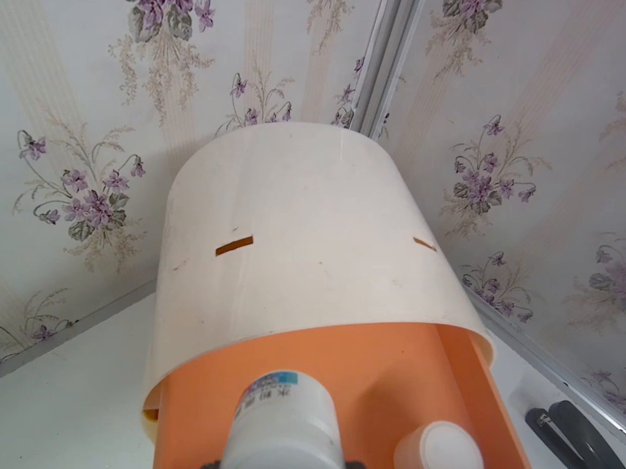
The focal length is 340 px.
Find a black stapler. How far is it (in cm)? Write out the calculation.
Pixel: (582, 450)
Edge pixels: (567, 467), (601, 436)
Apparent size = √((601 − 567)² + (467 − 436)²) = 46 px
True size ≈ 5.0 cm
Distance = focal length × true size ÷ apparent size = 340 × 5.0 ÷ 46 = 37.0 cm
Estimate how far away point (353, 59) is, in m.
0.49
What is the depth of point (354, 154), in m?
0.24
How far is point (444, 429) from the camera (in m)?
0.18
